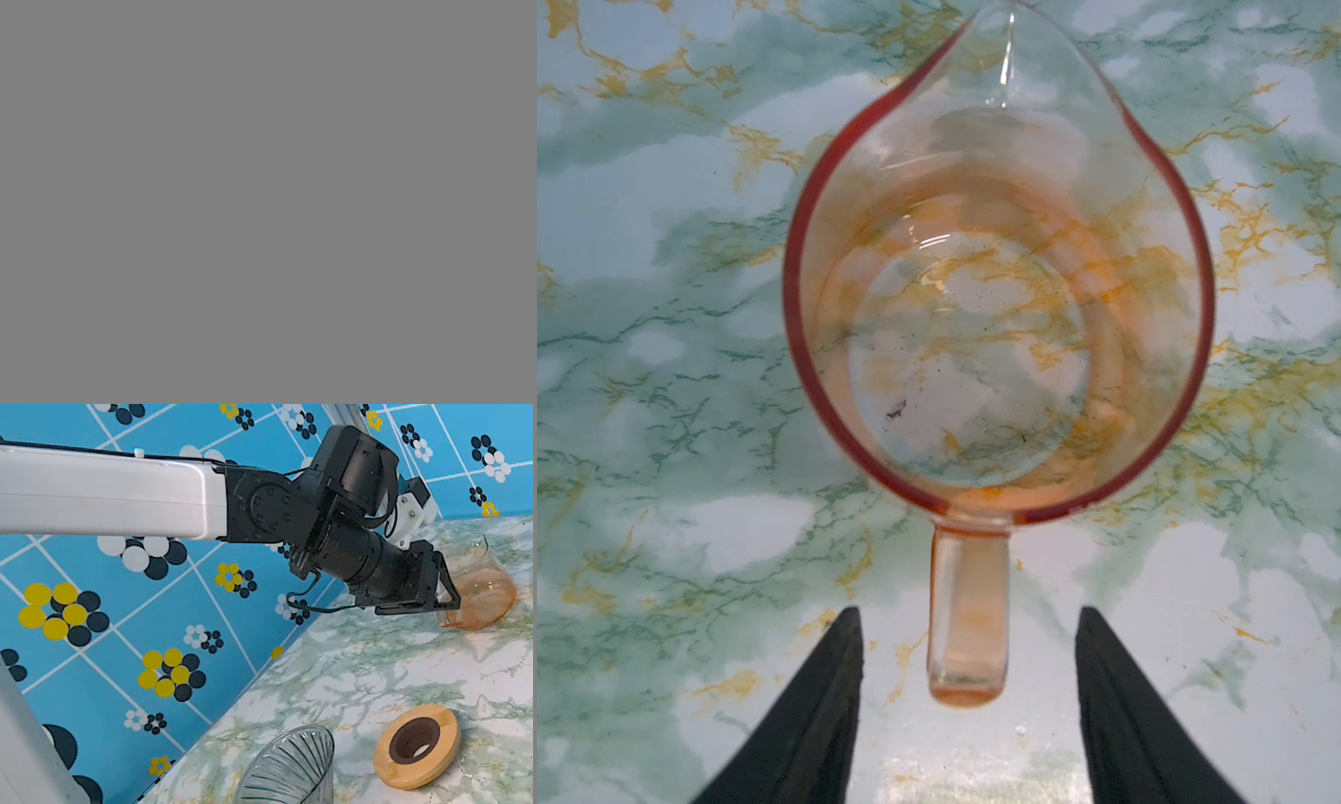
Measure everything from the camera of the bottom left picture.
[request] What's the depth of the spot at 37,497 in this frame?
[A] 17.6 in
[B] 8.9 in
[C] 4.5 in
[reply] A
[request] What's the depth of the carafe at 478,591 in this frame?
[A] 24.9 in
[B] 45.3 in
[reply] A
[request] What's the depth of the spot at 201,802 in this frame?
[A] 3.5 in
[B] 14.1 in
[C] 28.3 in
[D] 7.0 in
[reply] C
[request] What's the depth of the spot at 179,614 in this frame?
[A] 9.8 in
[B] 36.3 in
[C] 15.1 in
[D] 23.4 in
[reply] B
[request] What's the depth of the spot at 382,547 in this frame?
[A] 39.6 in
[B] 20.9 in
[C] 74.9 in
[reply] B
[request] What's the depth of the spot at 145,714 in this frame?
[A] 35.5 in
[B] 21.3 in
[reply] A
